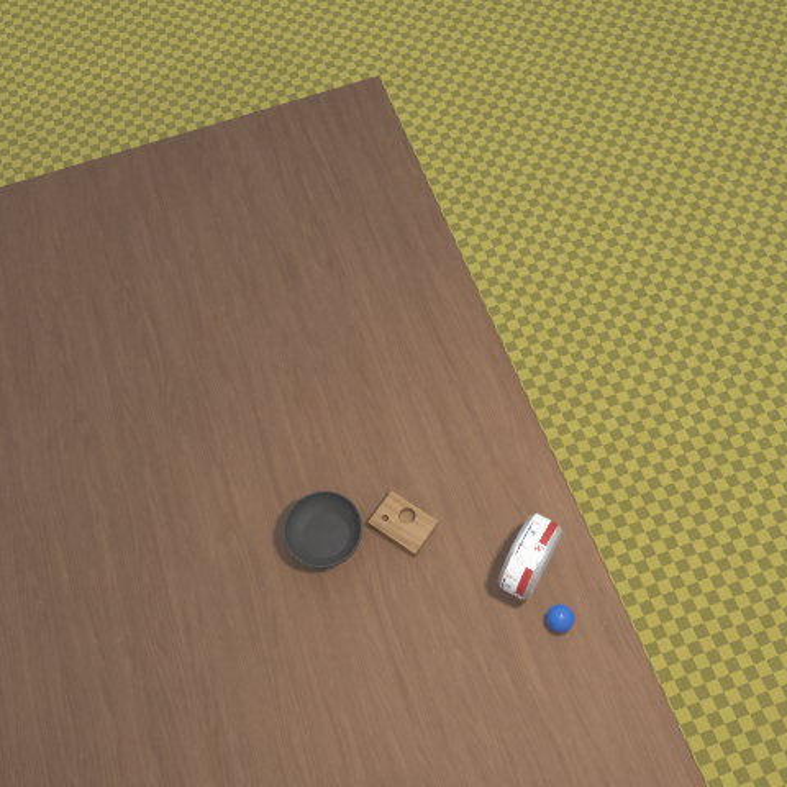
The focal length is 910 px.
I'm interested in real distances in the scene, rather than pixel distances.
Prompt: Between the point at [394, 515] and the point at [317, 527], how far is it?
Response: Roughly 3.4 inches

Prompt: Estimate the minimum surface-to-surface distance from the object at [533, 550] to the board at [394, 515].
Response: Roughly 3.5 inches

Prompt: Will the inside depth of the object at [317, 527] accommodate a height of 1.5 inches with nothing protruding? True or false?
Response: False

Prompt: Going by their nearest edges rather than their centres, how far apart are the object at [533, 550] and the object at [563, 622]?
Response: Roughly 0.9 inches

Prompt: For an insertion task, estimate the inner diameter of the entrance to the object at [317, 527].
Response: Roughly 3.2 inches

